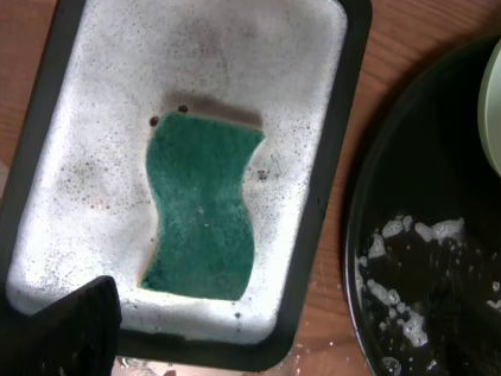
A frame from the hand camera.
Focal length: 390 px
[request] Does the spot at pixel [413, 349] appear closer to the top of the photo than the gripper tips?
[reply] Nope
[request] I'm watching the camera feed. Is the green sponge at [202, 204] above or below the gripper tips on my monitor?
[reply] Above
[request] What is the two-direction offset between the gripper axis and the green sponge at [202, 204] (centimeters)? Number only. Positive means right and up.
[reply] -4.5, -5.9
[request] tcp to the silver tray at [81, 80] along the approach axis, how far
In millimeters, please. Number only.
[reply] 169
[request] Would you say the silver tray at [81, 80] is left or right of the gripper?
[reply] left
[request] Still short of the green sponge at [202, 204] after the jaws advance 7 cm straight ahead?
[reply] Yep
